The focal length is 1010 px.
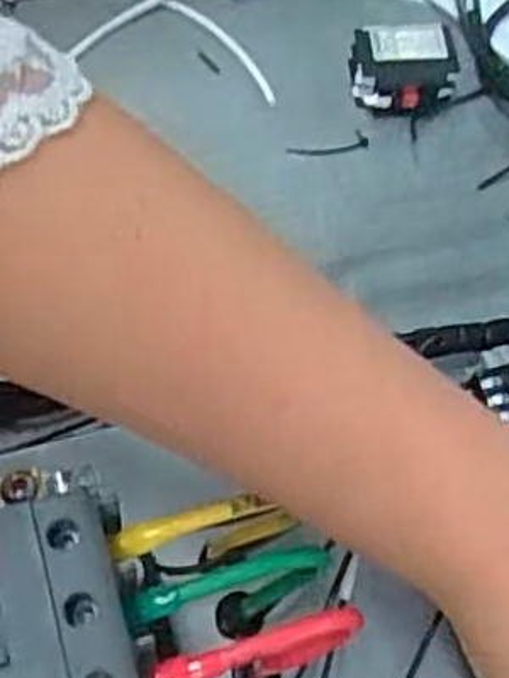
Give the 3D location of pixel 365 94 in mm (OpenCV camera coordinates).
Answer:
(54, -119, 487)

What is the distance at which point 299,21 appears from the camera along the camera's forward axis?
0.513 meters

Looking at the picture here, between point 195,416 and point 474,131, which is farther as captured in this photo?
point 474,131

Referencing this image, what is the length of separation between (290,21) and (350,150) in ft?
0.268

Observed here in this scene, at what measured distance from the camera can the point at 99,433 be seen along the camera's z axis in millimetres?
404

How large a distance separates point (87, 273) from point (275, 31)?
30.9cm

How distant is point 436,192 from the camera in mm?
484

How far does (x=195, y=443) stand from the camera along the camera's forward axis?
276 mm

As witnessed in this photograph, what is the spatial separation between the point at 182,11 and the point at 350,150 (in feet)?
0.376

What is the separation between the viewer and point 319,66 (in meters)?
0.498

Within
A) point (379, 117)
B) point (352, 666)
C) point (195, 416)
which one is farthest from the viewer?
point (379, 117)

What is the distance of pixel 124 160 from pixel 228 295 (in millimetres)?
43

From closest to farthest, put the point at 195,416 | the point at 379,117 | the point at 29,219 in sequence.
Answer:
the point at 29,219
the point at 195,416
the point at 379,117

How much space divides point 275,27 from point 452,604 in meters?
0.321

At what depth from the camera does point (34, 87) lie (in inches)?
9.28

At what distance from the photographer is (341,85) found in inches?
19.43

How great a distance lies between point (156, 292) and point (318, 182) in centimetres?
24.9

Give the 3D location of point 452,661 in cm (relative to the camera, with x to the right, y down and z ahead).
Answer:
(6.9, 11.3, 37.1)

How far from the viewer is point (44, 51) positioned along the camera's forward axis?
0.815 feet

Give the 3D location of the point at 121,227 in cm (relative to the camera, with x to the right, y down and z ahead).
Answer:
(-3.2, -2.7, 23.9)

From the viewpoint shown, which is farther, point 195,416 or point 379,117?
point 379,117

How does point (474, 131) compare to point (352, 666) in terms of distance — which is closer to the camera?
point (352, 666)

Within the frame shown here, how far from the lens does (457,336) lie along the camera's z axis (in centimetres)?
41.3
